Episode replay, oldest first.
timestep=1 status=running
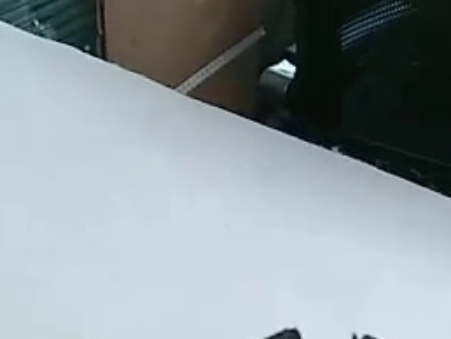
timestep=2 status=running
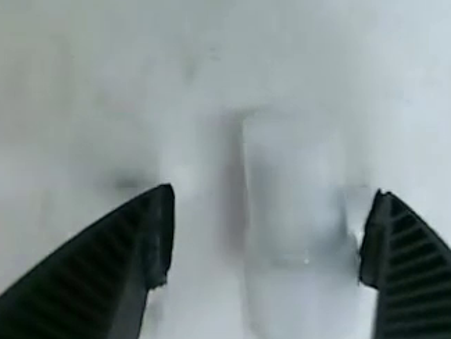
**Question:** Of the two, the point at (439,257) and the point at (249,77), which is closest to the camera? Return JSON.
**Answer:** {"estimate": "point at (439,257)"}

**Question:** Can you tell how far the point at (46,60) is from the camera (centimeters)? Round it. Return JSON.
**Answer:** {"estimate_cm": 14}

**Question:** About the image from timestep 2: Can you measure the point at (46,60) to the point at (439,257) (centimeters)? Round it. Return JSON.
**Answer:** {"estimate_cm": 9}

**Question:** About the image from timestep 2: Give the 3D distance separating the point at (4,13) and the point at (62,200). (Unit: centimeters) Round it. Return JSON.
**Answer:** {"estimate_cm": 5}

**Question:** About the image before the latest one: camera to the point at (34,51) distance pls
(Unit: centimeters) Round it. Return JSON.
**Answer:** {"estimate_cm": 51}

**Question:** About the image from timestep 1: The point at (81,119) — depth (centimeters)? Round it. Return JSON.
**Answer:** {"estimate_cm": 45}

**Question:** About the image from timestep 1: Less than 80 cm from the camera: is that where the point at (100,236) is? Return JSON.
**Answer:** {"estimate": true}

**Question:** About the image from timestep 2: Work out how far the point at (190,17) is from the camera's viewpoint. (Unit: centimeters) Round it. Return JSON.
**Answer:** {"estimate_cm": 14}

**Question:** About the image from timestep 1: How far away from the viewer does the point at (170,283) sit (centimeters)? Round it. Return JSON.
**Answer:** {"estimate_cm": 35}

